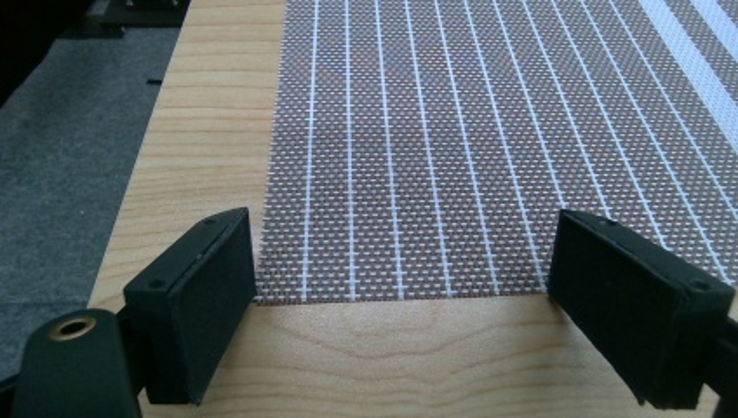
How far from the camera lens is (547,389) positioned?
91 millimetres

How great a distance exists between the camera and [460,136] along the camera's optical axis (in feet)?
0.418

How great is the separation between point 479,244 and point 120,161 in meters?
0.988

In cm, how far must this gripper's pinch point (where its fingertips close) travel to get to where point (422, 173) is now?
2.1

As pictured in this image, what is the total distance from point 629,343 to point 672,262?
0.016 metres

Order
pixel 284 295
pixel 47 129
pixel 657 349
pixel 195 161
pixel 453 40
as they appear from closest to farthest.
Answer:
pixel 657 349
pixel 284 295
pixel 195 161
pixel 453 40
pixel 47 129

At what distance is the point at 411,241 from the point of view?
0.109 m

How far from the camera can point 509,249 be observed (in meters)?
0.108

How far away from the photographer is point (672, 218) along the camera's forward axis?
0.371 ft

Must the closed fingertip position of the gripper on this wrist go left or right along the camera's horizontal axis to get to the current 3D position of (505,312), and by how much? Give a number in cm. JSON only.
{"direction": "right", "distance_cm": 2.6}

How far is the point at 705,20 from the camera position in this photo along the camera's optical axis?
158 mm

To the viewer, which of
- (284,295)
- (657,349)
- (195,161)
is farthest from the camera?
(195,161)

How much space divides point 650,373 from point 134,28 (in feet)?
4.588

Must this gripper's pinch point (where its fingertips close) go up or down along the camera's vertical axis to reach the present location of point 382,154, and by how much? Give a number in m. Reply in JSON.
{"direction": "up", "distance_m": 0.024}

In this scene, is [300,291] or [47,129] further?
[47,129]

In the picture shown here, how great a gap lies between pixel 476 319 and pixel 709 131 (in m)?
0.110

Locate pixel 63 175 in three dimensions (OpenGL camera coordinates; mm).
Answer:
(-698, 76, -858)

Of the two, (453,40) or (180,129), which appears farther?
(453,40)

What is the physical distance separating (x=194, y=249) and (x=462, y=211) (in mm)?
75

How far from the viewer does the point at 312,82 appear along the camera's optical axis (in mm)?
139

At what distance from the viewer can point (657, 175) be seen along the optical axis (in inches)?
4.75

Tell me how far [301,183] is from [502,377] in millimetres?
77

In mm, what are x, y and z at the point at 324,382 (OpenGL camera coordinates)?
(-10, -42, -91)

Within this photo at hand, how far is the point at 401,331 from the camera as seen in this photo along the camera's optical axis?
0.097 meters

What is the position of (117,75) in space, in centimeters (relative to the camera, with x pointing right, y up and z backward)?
(-67.8, 36.0, -101.5)

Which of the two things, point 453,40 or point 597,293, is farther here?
point 453,40

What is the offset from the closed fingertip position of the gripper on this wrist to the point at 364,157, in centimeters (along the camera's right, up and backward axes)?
(-1.2, 2.3, -1.0)
